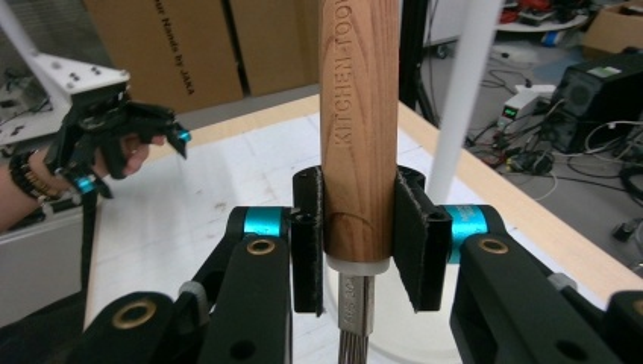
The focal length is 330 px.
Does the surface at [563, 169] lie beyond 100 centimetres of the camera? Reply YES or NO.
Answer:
YES
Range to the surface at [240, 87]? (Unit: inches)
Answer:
Approx. 80.8 inches
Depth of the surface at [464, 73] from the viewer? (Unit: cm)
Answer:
Approx. 21.6 centimetres
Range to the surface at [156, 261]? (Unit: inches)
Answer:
Approx. 16.5 inches
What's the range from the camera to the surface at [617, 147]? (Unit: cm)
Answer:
Approx. 140.9 centimetres
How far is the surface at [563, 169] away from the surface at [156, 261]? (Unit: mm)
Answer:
Approx. 1593 millimetres
